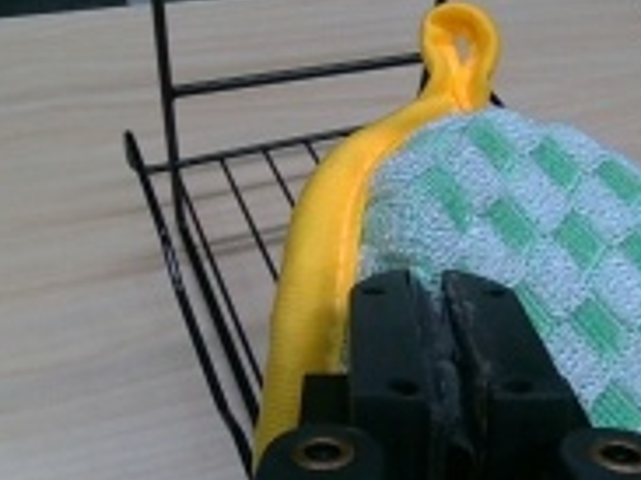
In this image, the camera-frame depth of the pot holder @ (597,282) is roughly 14 cm.
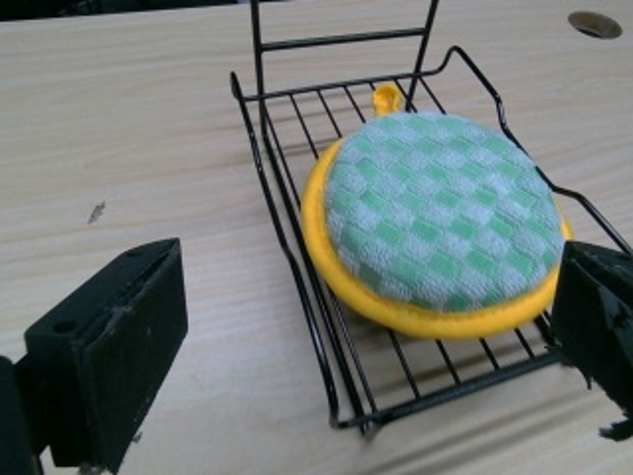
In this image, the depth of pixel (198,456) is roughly 18 cm.
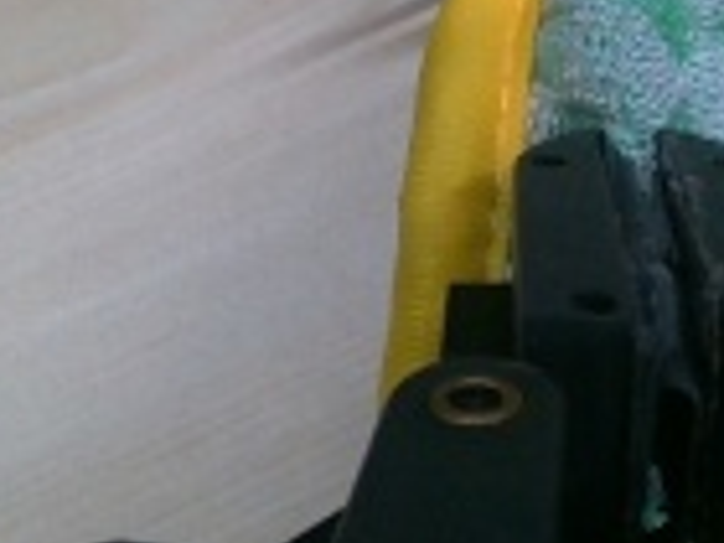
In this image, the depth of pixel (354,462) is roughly 19 cm.
